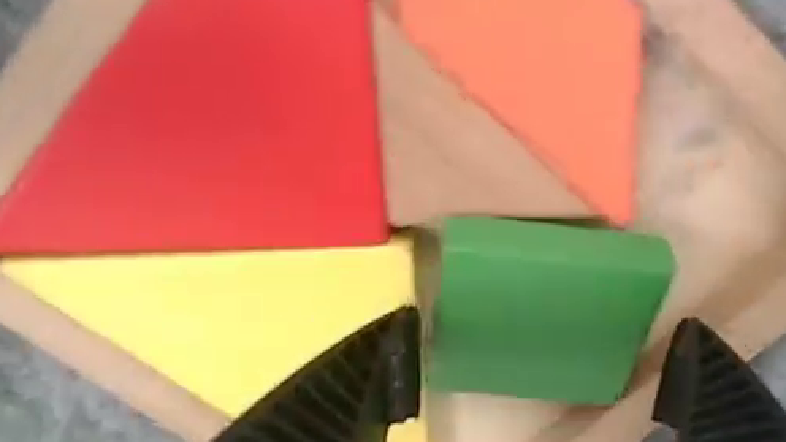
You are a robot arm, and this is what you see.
- width of the small green square at (549, 306): 3.7 cm
- depth reading for the wooden tray at (774, 208): 12.8 cm
- the small green square at (549, 306) camera distance: 12.2 cm
